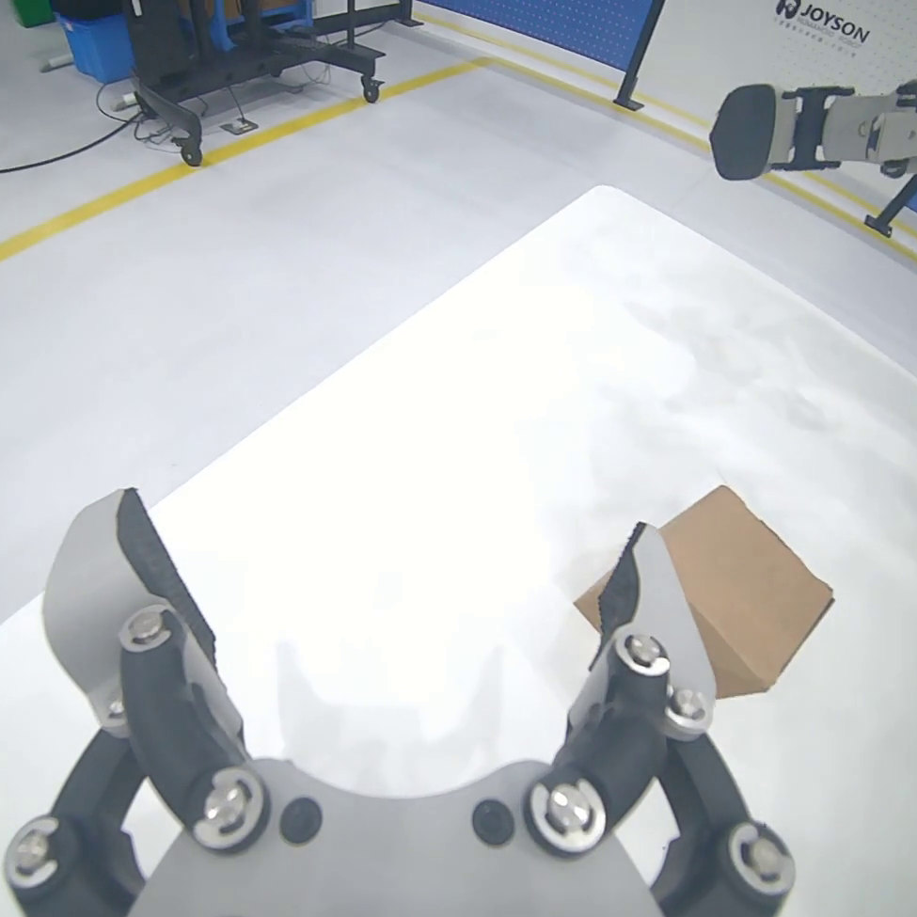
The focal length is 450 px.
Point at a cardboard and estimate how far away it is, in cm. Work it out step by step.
Pixel: (756, 601)
Edges: (719, 487), (784, 669)
Apparent span = √((784 − 719)² + (669 − 487)²) = 193 px
Actual span ≈ 9.8 cm
Depth = focal length × actual span / apparent span = 450 × 9.8 / 193 = 22.8 cm
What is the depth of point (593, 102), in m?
2.295
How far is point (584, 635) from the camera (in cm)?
28.4
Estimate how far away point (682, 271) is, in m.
0.496
